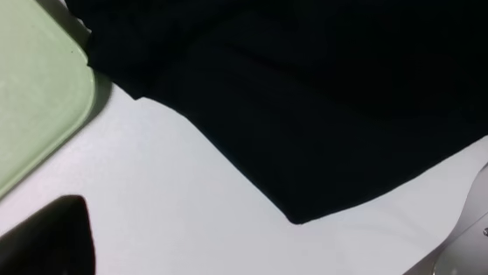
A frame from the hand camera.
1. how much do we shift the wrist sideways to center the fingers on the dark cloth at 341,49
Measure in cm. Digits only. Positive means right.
+3.2
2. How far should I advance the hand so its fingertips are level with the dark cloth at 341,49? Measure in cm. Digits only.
20.2
